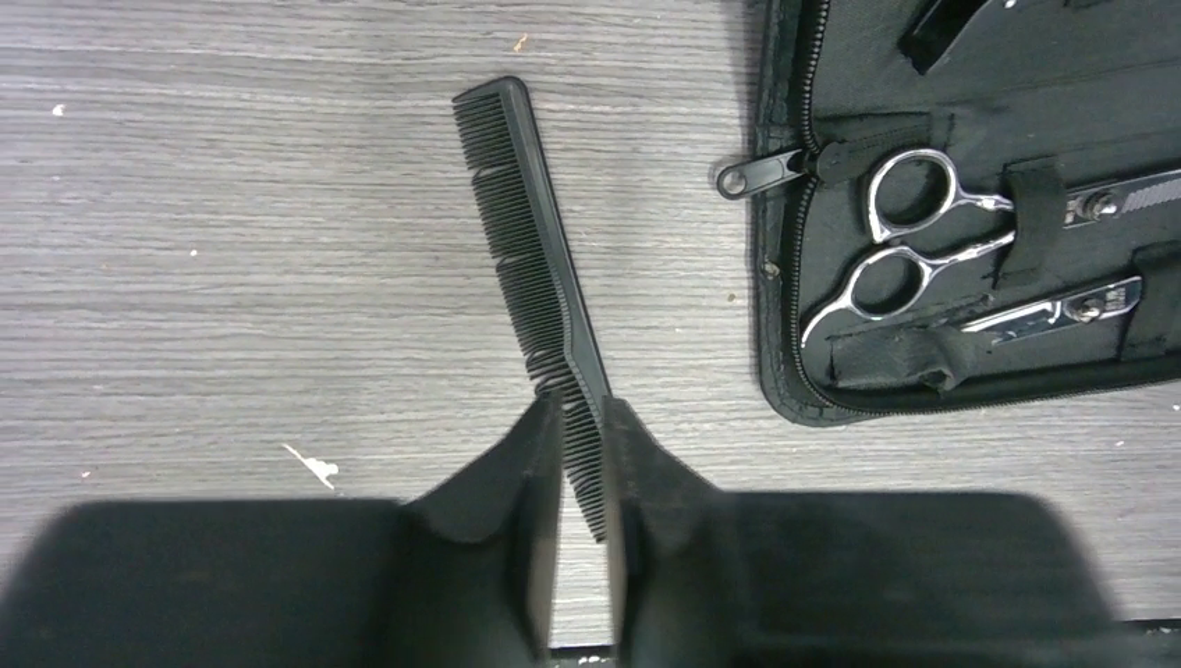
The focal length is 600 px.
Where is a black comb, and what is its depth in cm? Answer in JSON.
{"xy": [493, 112], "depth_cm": 16.6}
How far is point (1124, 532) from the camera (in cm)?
26.7
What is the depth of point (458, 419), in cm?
20.8
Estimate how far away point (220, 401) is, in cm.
19.7
